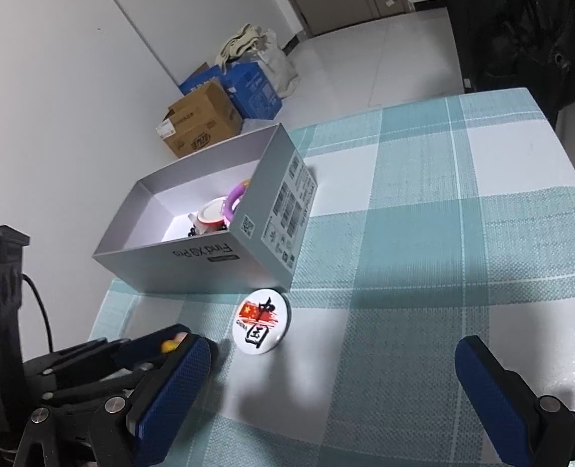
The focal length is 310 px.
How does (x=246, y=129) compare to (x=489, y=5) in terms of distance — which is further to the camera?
(x=246, y=129)

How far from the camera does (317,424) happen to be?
130mm

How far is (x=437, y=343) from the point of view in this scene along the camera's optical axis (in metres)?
0.126

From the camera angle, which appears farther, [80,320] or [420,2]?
[420,2]

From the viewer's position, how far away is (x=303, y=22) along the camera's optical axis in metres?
2.085

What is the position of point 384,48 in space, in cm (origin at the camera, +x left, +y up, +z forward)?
(-49.1, 103.0, 142.6)

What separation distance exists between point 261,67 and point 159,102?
0.495 metres

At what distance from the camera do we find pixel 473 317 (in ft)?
0.404

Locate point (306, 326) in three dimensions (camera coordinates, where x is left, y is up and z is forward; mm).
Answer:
(-10, -52, 170)

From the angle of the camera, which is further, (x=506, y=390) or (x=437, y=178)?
(x=437, y=178)

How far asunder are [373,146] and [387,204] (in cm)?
7.1

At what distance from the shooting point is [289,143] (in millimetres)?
211

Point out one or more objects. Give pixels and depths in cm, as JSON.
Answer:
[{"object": "brown corrugated cardboard carton", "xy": [200, 127], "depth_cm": 107.0}]

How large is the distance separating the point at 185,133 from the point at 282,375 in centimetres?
110.1

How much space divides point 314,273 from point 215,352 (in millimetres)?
85

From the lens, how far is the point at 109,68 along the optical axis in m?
0.934

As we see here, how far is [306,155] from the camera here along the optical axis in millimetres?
281

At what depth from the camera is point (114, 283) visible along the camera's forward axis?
32.2 centimetres
